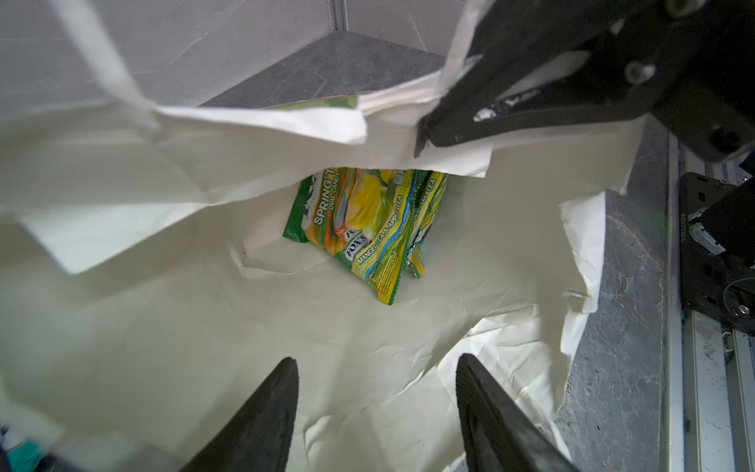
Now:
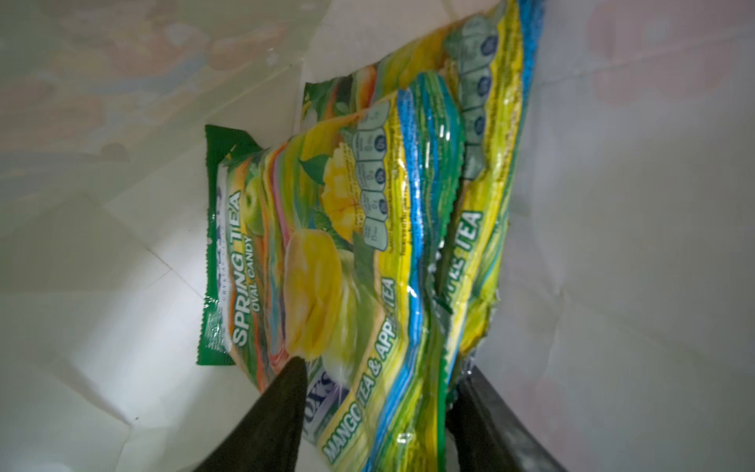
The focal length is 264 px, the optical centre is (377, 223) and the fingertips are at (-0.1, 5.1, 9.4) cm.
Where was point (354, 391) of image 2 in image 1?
[375, 240]
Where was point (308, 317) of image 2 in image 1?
[358, 213]
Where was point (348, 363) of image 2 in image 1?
[374, 230]
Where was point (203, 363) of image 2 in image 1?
[285, 236]
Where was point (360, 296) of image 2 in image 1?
[385, 205]
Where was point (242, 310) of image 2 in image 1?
[322, 208]
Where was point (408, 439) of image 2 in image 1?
[393, 253]
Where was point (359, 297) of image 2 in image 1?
[385, 205]
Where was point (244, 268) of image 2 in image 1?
[330, 187]
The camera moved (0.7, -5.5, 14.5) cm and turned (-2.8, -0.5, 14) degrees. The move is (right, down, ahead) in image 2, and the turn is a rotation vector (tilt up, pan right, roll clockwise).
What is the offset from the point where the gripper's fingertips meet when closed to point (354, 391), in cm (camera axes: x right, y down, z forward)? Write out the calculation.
Match in image 1: (375, 240)
Lens distortion: small
Without the rotation = (375, 240) rotated by (2.8, 0.5, -14) degrees = (380, 227)
Parallax in y = 227 − 391 = -164 px
Pixels from centre = 227 − 223 = 4 px
Depth = (focal length × move down − pixels from centre × move ahead) ÷ parallax = (264 × (-5.5) − 4 × 14.5) ÷ (-164) = (-1452 − 58) ÷ (-164) = -1510 ÷ (-164) = 9.2 cm
Right of the camera ≈ -0.8 cm
Down from the camera ≈ 5.5 cm
Offset = (right, down, depth) − fingertips = (-0.8, 5.5, 9.2) − (-0.1, 5.1, 9.4) = (-0.7, 0.4, -0.2) cm
Would the fingertips close on that exact spot? yes
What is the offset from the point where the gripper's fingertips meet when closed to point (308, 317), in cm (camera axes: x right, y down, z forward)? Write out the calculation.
Match in image 1: (358, 213)
Lens distortion: small, but non-square pixels can throw off triangulation
Depth ≈ 10.2 cm
Right of the camera ≈ -2.7 cm
Down from the camera ≈ 3.4 cm
Offset = (right, down, depth) − fingertips = (-2.7, 3.4, 10.2) − (-0.1, 5.1, 9.4) = (-2.6, -1.7, 0.8) cm
Would the fingertips close on that exact spot? no
